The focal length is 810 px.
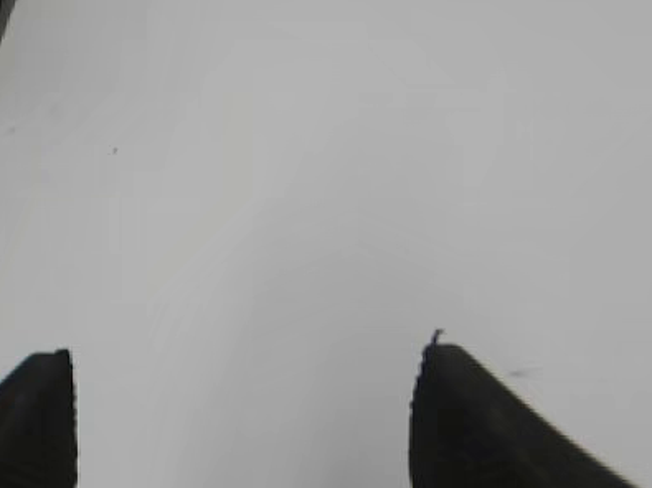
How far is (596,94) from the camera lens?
17.80 inches

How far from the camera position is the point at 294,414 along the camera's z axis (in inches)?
13.76

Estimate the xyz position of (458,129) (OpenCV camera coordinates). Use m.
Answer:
(0.068, -0.060, 0.431)

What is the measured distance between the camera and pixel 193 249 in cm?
38.1

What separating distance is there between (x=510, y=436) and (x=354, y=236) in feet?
0.989

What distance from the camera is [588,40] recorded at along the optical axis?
47.1cm

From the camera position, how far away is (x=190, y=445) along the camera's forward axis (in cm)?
33.8

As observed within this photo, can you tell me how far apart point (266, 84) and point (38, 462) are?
35.5 cm

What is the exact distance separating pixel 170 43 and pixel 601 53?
239 millimetres

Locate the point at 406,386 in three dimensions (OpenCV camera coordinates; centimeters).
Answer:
(3.5, 6.3, 36.2)

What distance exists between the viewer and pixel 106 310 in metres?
0.362

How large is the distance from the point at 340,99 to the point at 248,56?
57 millimetres

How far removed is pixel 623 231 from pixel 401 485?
0.171 meters

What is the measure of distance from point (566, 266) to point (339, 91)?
146 mm

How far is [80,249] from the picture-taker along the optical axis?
14.78 inches

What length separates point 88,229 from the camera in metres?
0.381

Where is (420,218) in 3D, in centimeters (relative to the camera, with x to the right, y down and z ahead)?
(4.6, -1.3, 40.3)

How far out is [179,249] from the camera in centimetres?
38.0
